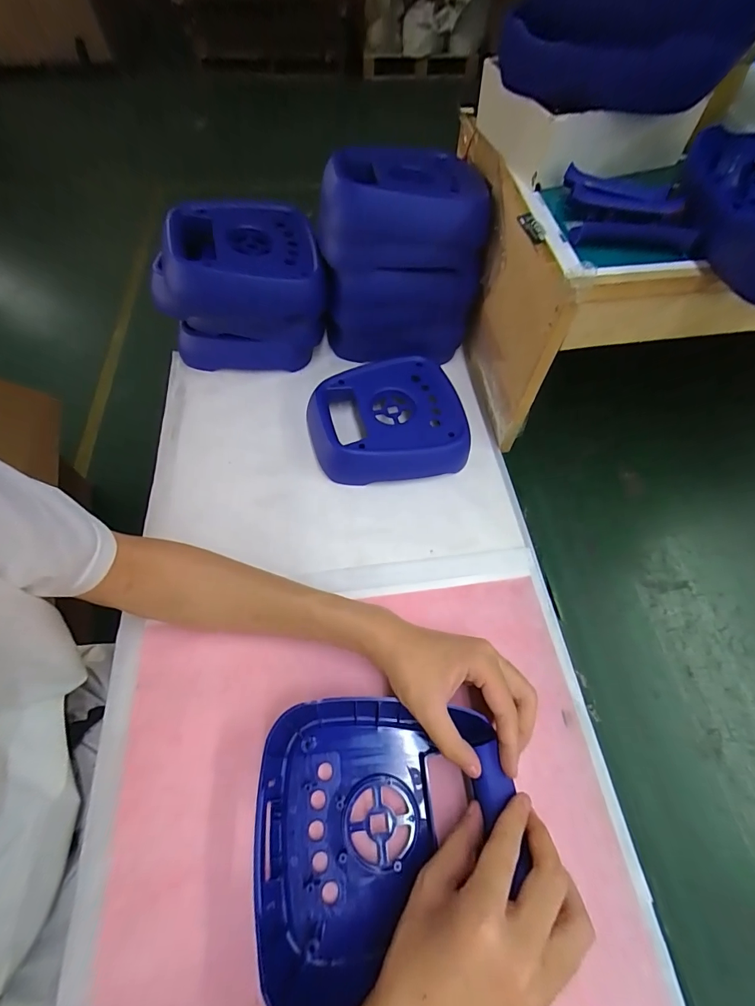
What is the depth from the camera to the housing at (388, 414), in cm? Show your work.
Opposite edges: (306, 421), (468, 422)
Physical size across the view ≈ 18.7 cm
Size in the image = sqrt((468 - 306)^2 + (422 - 421)^2) = 162 px
Focal length ≈ 390 px
Distance from the camera = focal length * physical size / size in the image = 390 * 18.7 / 162 = 45.0 cm
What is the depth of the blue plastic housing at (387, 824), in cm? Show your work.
Opposite edges: (357, 698), (357, 1005)
Physical size across the view ≈ 21.9 cm
Size in the image = 1005 - 698 = 307 px
Distance from the camera = focal length * physical size / size in the image = 390 * 21.9 / 307 = 27.8 cm
